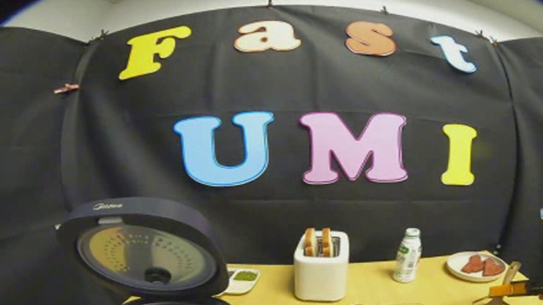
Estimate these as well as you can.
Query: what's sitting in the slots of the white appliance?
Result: Two slices of bread are in the toaster slots.
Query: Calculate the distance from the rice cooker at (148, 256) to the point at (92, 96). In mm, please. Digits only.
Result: 935
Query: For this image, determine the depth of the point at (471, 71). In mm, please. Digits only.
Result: 749
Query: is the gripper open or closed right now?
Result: can't tell from this view
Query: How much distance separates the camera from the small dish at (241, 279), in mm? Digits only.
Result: 697
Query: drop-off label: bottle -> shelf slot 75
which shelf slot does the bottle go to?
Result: slot 75
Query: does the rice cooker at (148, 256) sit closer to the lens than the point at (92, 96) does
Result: yes
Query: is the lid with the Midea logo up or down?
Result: The lid is up, so it's open.
